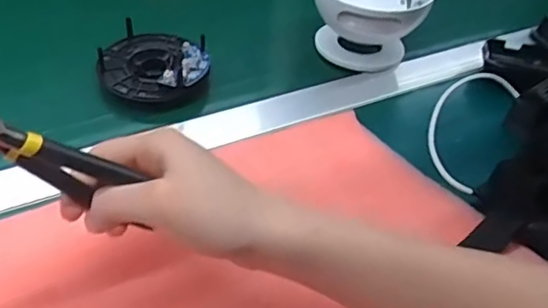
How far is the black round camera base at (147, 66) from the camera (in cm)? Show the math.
Edge pixels: (97, 61), (210, 61)
Real size ≈ 10.9 cm
Apparent size = 210 - 97 = 113 px
Focal length ≈ 540 px
Distance = focal length · real size / apparent size = 540 · 10.9 / 113 = 52.1 cm
